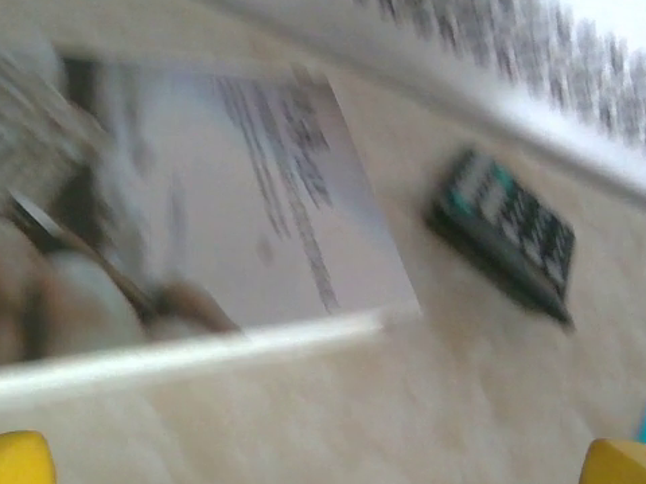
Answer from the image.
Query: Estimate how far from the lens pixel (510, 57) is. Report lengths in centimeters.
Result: About 46.6 cm
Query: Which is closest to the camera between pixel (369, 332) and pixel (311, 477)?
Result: Pixel (311, 477)
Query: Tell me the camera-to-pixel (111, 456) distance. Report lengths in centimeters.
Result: About 22.4 cm
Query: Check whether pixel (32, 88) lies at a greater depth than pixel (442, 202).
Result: No
